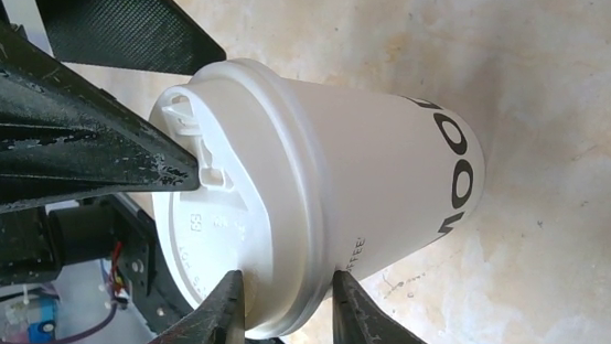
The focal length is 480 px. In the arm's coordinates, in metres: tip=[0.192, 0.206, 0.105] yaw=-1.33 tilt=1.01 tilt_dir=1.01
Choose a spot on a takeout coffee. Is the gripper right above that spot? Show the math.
Takeout coffee: at (357, 183)
Going straight down, the gripper lands at: (437, 236)
Offset right in the picture: about 0.017 m, after correcting for the viewing angle (in raw pixels, the point is left of the landing spot)
Offset up in the picture: about 0.031 m
Picture right, in the arm's axes = (cos(yaw), sin(yaw)) = (cos(-1.33), sin(-1.33)) = (0.238, -0.971)
Picture up, in the arm's axes = (-sin(yaw), cos(yaw)) = (0.971, 0.238)
Move = offset right * picture right + offset up * picture up = 0.017 * (0.238, -0.971) + 0.031 * (0.971, 0.238) = (0.034, -0.009) m
Target = tip + move = (0.192, 0.206) + (0.034, -0.009) = (0.226, 0.197) m
Distance to move = sqrt(0.034^2 + (-0.009)^2) = 0.035 m
Lined up (within 0.02 m)? 0.035 >= 0.02, so no
